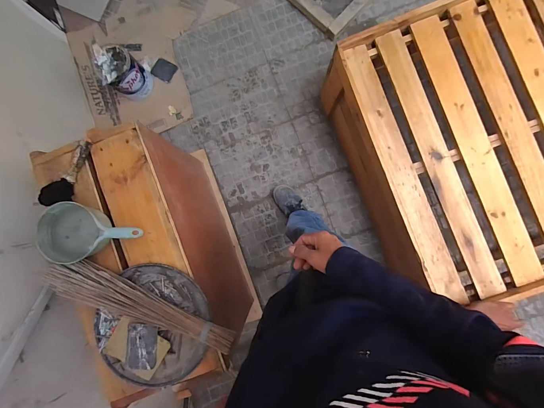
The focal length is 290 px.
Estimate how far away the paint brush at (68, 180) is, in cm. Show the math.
Opposite edges: (90, 142), (39, 204)
Actual size across the line of sight ~ 20.6 cm
Apparent size = sqrt((90 - 39)**2 + (204 - 142)**2) = 80 px
Distance = focal length * actual size / apparent size = 290 * 20.6 / 80 = 74.7 cm
